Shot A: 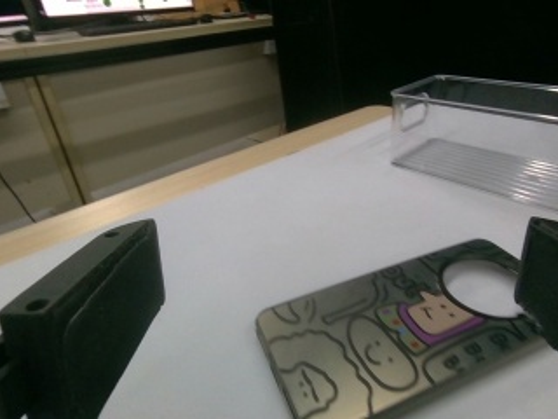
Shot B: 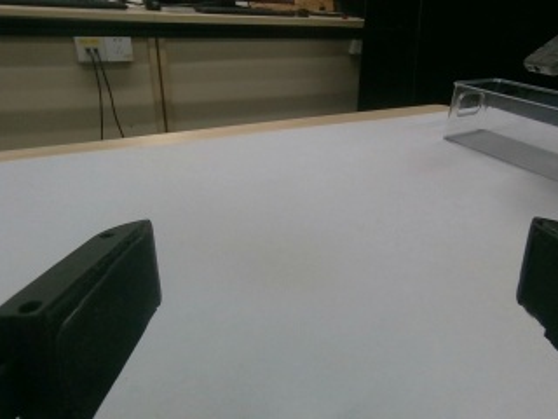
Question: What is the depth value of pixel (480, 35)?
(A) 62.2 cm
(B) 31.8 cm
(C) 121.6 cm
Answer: C

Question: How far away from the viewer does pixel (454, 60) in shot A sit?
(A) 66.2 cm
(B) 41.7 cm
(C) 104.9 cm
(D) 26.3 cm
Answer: C

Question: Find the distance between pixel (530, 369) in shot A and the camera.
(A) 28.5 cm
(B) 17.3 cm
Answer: B

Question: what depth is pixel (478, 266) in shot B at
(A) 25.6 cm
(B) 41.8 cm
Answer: A

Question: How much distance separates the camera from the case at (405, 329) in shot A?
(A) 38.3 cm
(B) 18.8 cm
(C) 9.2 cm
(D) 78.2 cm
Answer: B

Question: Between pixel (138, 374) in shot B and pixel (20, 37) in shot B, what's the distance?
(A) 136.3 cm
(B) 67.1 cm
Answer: A

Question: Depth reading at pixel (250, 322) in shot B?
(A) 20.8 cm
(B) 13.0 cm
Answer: A

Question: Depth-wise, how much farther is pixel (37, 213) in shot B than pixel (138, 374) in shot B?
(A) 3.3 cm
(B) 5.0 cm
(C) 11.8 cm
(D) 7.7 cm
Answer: C

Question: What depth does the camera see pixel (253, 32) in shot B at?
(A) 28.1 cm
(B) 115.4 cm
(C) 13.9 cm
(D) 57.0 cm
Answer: B

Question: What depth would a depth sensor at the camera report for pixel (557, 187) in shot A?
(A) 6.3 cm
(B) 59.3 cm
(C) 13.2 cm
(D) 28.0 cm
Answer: D

